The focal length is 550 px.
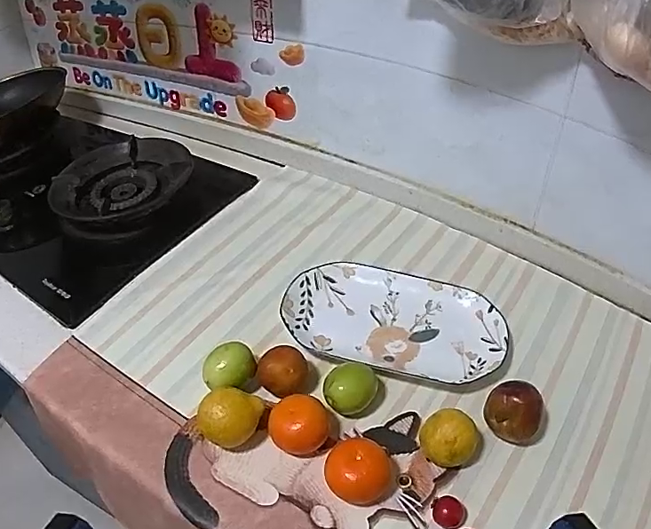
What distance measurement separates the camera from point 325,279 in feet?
2.348

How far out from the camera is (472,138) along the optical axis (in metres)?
0.733

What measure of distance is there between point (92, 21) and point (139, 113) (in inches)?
9.40

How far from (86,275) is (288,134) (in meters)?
0.411

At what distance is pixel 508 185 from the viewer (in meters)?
0.743

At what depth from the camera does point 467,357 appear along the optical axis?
0.632 m

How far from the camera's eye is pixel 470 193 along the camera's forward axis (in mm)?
791

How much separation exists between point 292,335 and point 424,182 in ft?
1.087

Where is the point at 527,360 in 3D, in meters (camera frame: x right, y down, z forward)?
(0.251, 0.114, 0.640)

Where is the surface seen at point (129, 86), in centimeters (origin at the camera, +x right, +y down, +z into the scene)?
(-41.4, -39.6, 108.4)

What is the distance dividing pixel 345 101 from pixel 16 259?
22.60 inches

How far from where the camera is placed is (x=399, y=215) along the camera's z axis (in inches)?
33.40

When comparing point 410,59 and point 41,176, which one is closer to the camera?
point 410,59

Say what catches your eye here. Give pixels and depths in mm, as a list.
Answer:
- gas stove (83, 198): 858 mm
- empty oval floral plate (393, 323): 674 mm
- cat-shaped wooden board (278, 482): 519 mm
- red apple (513, 412): 524 mm
- yellow citrus (448, 436): 508 mm
- orange (360, 469): 484 mm

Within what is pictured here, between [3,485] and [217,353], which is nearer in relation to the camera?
[217,353]

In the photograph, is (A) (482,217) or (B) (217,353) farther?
(A) (482,217)

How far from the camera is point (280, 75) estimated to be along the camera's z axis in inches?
33.70

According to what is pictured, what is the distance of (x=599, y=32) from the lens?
18.28 inches
